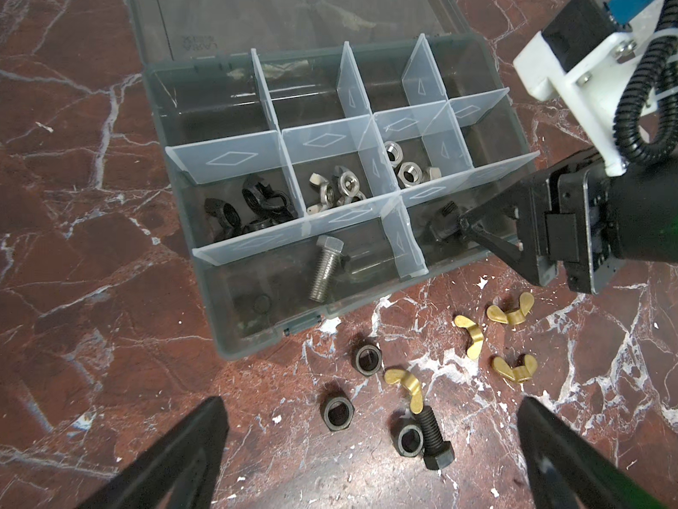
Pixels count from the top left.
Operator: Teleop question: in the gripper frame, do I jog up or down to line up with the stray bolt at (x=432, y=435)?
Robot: down
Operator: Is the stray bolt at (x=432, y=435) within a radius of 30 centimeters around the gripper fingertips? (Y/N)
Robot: Y
